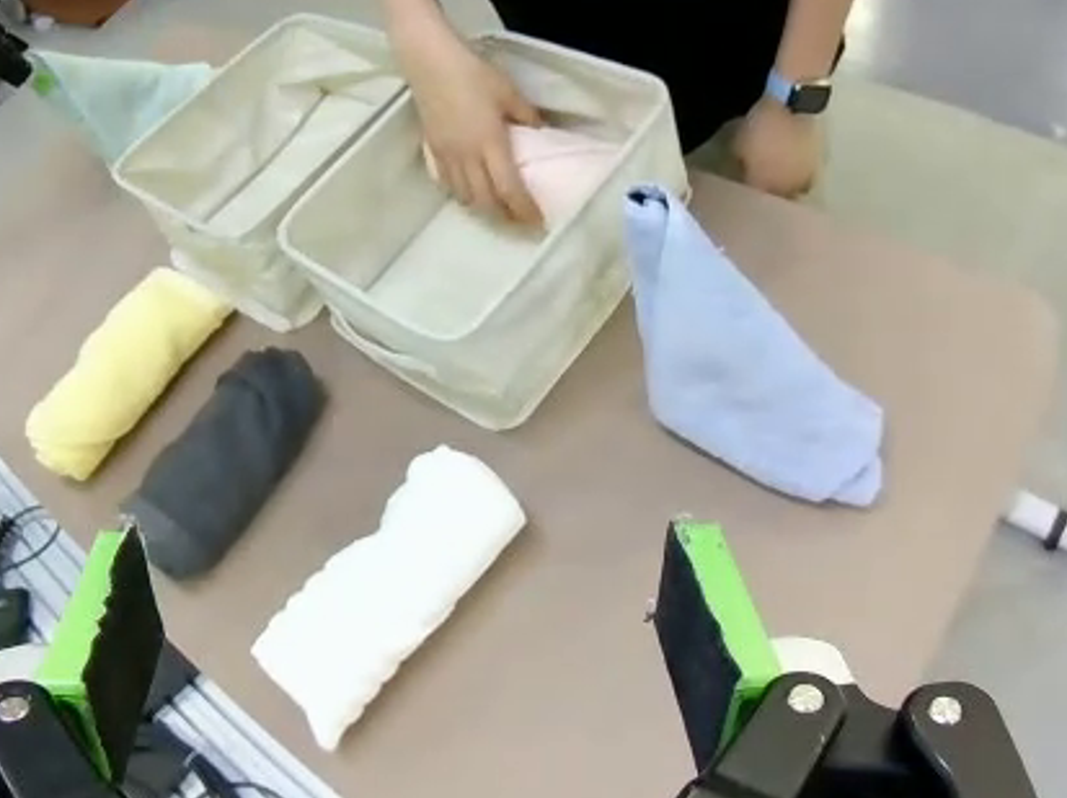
distance from the blue towel near (735, 380) to the yellow roll near (166, 316)? Answer in cm.
Roughly 50.9cm
Check whether the width of the yellow roll is under 14cm.
Yes
Give the depth of the blue towel near (735, 380) relative to the camera. Answer in cm.
Roughly 59.6cm
What's the biggest dimension of the yellow roll? Answer in cm.
Roughly 22.2cm
For this image, determine the depth of the yellow roll. Answer in cm.
Roughly 84.9cm
